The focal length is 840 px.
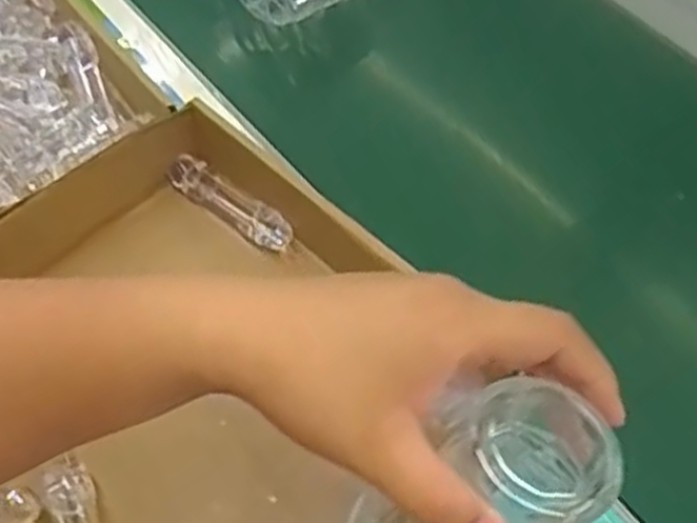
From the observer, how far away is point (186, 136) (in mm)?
532

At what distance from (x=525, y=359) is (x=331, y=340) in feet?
0.218

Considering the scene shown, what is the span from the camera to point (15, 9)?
1.986 ft

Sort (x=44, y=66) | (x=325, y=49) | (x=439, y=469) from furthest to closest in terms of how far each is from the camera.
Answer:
(x=325, y=49), (x=44, y=66), (x=439, y=469)

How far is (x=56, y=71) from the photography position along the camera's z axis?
0.568 metres

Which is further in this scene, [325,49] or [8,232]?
[325,49]

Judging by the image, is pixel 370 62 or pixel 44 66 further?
pixel 370 62

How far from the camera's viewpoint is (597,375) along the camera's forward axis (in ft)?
0.942

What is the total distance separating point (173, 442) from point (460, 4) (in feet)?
1.556

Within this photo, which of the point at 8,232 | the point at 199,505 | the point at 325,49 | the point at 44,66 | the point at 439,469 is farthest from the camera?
the point at 325,49

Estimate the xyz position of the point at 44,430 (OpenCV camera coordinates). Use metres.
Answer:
(-0.115, 0.064, 0.319)

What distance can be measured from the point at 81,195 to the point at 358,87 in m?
0.335

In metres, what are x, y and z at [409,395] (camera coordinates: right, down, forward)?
(0.020, 0.044, 0.275)

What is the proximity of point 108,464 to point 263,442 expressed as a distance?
9.2 centimetres

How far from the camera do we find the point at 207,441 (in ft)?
1.427

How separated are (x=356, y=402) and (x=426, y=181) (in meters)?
0.565

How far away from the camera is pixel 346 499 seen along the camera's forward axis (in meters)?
0.410

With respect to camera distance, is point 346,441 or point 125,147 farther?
point 125,147

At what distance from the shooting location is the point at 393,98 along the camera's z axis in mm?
786

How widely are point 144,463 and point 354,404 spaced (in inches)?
8.35

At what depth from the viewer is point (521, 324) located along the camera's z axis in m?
0.282

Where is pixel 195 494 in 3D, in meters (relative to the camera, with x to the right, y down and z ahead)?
(-0.077, 0.117, 0.422)

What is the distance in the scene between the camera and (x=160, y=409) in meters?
0.326
